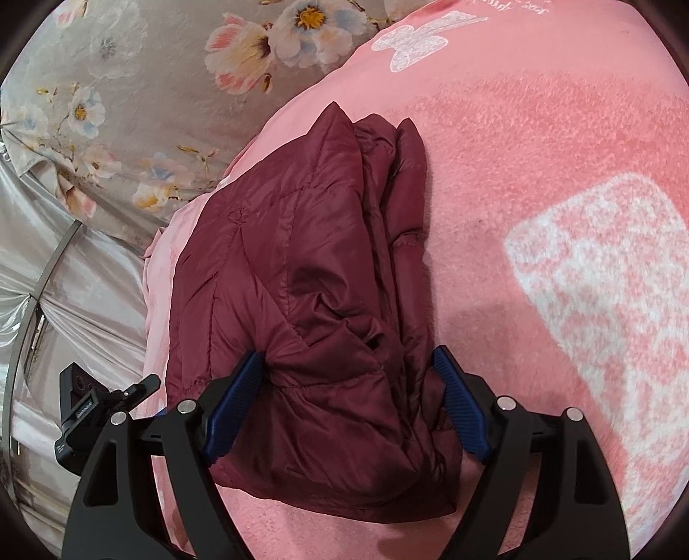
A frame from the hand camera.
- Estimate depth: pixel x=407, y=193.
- Around 14.3 cm
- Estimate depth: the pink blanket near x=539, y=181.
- Around 10.7 cm
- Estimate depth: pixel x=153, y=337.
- Around 59.8 cm
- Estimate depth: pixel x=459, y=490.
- Around 7.6 cm
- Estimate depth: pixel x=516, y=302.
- Around 9.8 cm
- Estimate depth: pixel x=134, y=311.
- Around 68.1 cm
